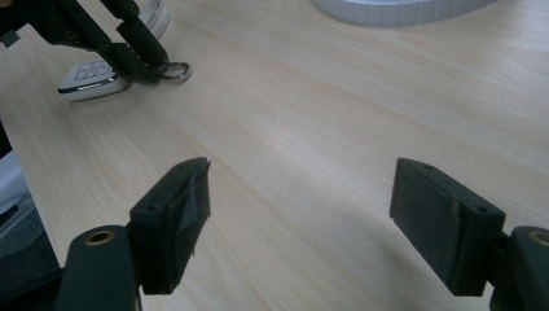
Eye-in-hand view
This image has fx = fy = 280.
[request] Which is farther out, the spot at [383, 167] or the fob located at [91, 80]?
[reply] fob located at [91, 80]
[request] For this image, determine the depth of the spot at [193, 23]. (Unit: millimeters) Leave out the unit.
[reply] 262
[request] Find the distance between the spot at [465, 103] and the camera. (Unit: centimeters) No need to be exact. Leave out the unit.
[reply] 15
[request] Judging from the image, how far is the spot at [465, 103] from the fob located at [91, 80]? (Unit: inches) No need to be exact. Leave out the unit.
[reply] 11
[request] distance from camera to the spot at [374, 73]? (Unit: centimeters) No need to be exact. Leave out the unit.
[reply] 17
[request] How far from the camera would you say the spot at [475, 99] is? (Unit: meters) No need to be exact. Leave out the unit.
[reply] 0.15
